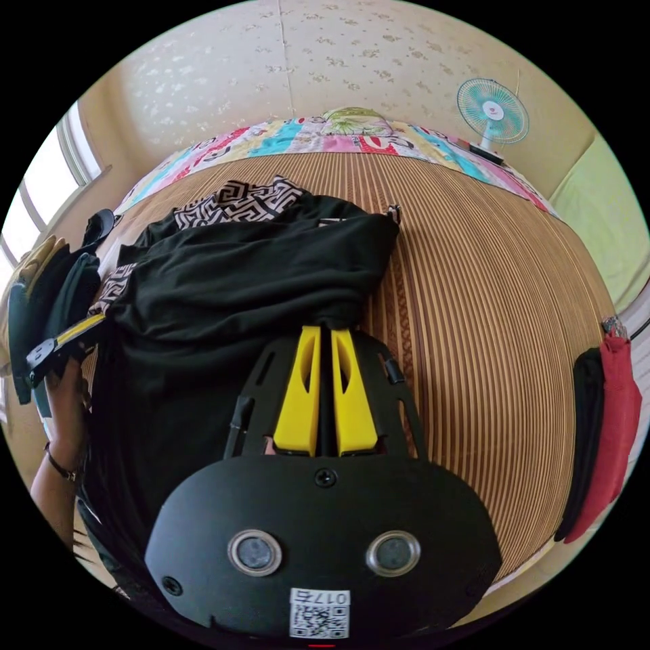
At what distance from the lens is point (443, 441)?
157 millimetres

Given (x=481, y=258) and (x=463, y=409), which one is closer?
(x=463, y=409)

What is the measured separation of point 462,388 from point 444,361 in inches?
1.52

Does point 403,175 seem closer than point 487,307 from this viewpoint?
No

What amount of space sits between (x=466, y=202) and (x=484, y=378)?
442 millimetres

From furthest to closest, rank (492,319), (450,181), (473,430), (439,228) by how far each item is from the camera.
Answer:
(450,181) → (439,228) → (492,319) → (473,430)

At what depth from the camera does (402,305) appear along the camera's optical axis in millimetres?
218

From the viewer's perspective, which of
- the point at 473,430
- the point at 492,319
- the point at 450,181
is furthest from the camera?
the point at 450,181

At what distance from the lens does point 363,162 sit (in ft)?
1.348

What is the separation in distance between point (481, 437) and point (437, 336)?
13.5 cm

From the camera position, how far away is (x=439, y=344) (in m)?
0.198

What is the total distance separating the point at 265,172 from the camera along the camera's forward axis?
1.312ft

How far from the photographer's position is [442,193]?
340 millimetres

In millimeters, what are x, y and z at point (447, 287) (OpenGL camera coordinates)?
(172, 62, -230)

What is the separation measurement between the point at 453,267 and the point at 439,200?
22.5 cm

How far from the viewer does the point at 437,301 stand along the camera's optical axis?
0.220m

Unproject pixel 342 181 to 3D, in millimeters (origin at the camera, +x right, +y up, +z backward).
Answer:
(42, 343, -354)

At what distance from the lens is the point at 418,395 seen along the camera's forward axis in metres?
0.177

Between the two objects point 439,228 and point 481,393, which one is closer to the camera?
point 481,393

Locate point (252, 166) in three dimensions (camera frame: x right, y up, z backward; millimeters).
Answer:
(-223, 513, -432)

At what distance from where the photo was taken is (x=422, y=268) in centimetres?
24.3

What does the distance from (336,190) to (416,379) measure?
384mm

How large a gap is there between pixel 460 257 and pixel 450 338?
157 mm
